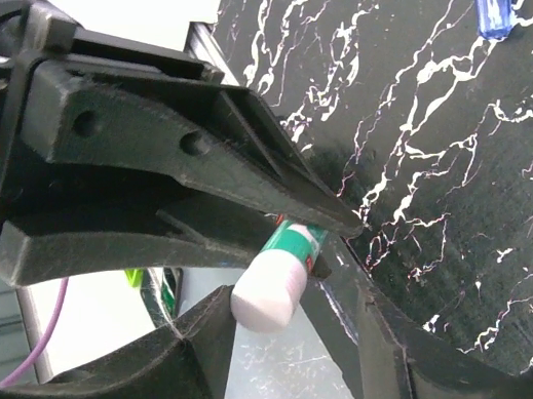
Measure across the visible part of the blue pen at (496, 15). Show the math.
Real size ≈ 2.1 cm
Edges: (478, 15), (510, 15)
Size in the image = 510 - 478 = 32 px
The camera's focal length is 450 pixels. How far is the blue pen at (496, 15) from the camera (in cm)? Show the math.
Distance = focal length · real size / size in the image = 450 · 2.1 / 32 = 29.5 cm
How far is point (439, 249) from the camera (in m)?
0.385
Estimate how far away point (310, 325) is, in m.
0.552
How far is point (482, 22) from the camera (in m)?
0.306
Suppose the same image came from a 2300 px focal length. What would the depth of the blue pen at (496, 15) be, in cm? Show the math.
Distance = focal length · real size / size in the image = 2300 · 2.1 / 32 = 150.9 cm
